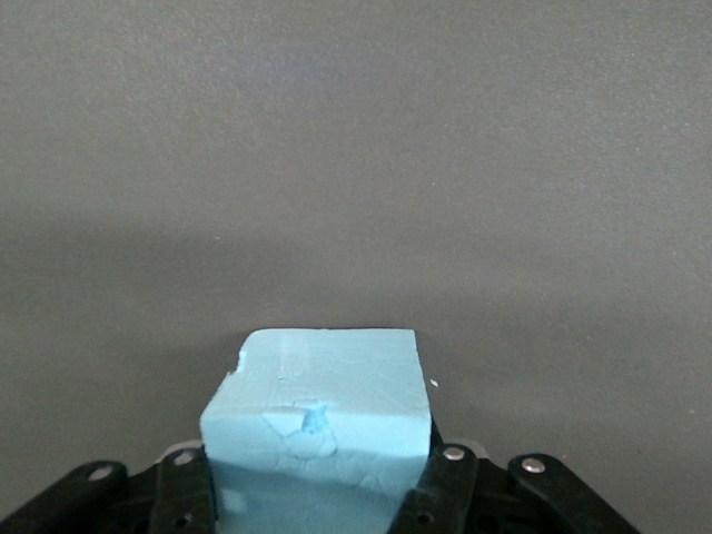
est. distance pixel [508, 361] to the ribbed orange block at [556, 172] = not found
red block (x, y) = not visible
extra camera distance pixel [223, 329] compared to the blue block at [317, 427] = 5.7 centimetres
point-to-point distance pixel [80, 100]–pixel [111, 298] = 7.3 centimetres
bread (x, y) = can't see any bread
